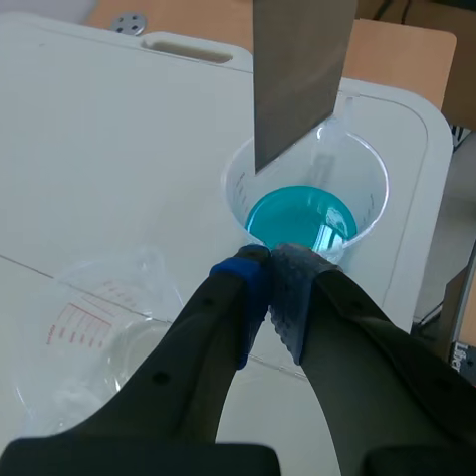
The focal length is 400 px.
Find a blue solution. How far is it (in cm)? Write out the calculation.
Pixel: (307, 216)
Opposite edges: (250, 215), (354, 220)
Size in pixels = sqrt((354 - 250)**2 + (220 - 215)**2) = 104 px
Actual size ~ 7.2 cm
Distance = focal length * actual size / size in pixels = 400 * 7.2 / 104 = 27.7 cm
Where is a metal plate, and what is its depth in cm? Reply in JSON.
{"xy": [289, 49], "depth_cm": 11.2}
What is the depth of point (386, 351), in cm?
7.4
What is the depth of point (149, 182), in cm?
33.7
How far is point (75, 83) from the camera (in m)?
0.400
